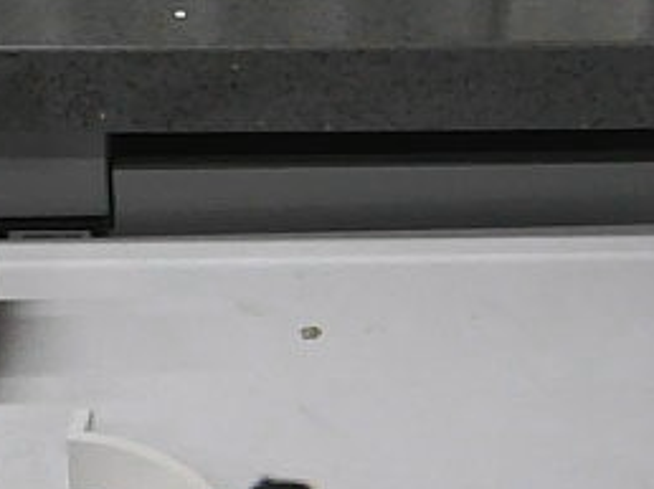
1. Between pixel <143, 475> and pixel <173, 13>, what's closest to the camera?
pixel <143, 475>
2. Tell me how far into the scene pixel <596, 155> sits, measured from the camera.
around 58.3 cm
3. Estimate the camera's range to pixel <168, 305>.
around 51.8 cm
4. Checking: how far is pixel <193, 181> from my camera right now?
around 56.1 cm
